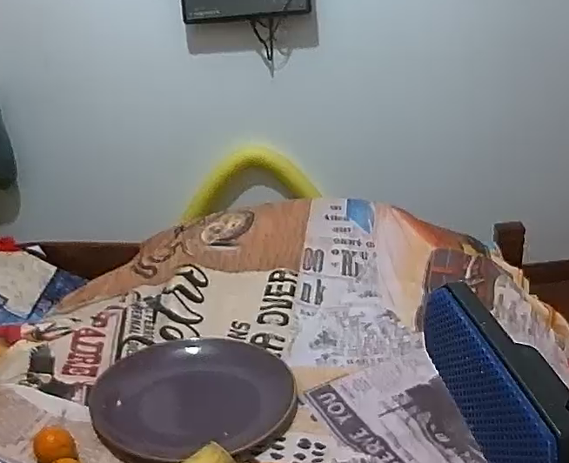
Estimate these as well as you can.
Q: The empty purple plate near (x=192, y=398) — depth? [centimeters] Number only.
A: 50.7
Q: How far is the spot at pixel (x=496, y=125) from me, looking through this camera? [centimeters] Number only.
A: 164.1
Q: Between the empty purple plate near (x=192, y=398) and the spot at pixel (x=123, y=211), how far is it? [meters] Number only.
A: 1.423
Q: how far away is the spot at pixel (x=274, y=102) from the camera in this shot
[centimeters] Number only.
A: 166.2
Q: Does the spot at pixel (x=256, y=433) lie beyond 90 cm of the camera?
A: no
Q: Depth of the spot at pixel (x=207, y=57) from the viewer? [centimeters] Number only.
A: 162.2
